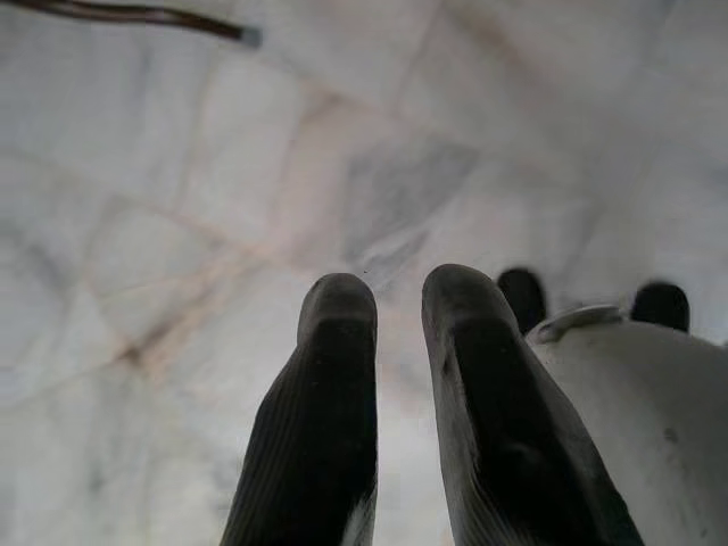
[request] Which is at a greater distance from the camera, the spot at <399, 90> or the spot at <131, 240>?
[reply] the spot at <131, 240>
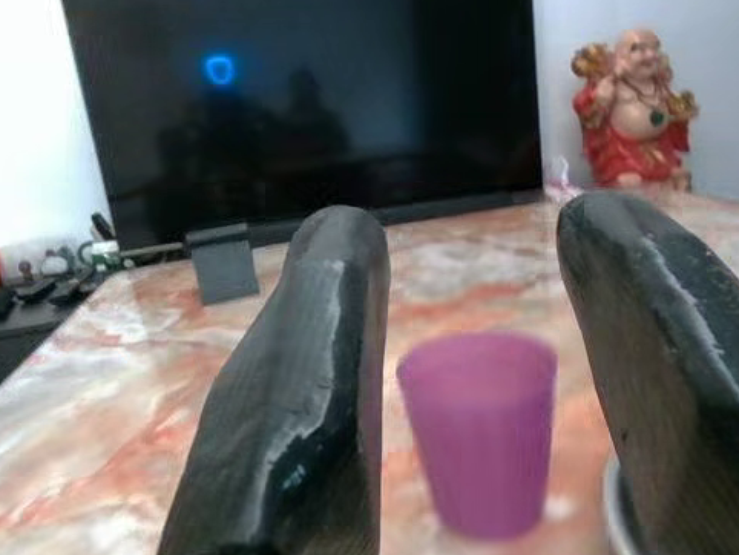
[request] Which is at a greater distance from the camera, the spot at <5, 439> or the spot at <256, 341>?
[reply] the spot at <5, 439>
